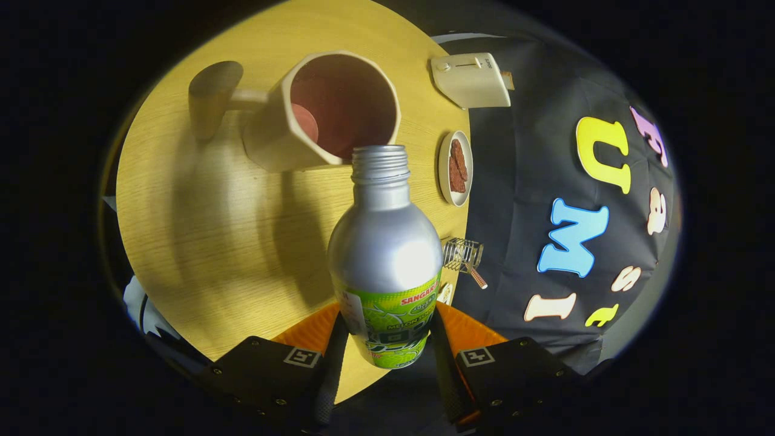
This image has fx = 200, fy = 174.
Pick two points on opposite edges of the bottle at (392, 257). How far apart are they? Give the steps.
Actual size ≈ 5.7 cm
Edge pixels: (327, 257), (441, 257)
Size in the image = 441 - 327 = 114 px
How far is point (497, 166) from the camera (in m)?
0.631
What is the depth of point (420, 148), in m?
0.354
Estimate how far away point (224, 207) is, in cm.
14.2
